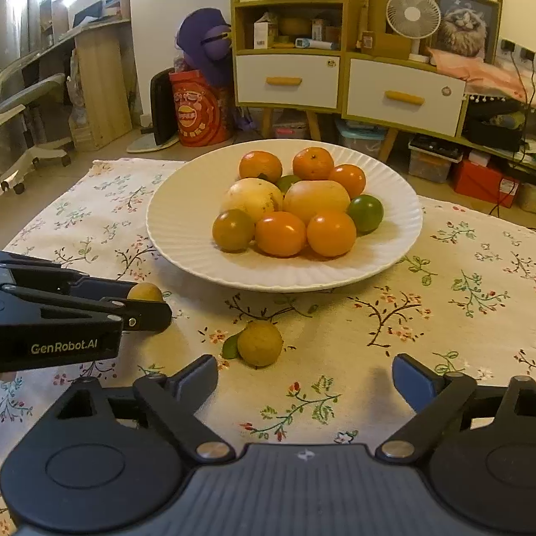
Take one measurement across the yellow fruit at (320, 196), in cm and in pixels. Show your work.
True size ~ 4.8 cm
Endpoints: (284, 209), (344, 188)
Size in the image = sqrt((344 - 284)**2 + (209 - 188)**2) = 64 px
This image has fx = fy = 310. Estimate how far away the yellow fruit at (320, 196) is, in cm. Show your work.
Depth = focal length * true size / size in the image = 310 * 4.8 / 64 = 23.2 cm
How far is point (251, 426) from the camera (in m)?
0.152
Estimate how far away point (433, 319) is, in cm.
19.5
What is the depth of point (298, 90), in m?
0.893
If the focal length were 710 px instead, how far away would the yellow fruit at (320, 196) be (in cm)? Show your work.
Depth = focal length * true size / size in the image = 710 * 4.8 / 64 = 53.2 cm
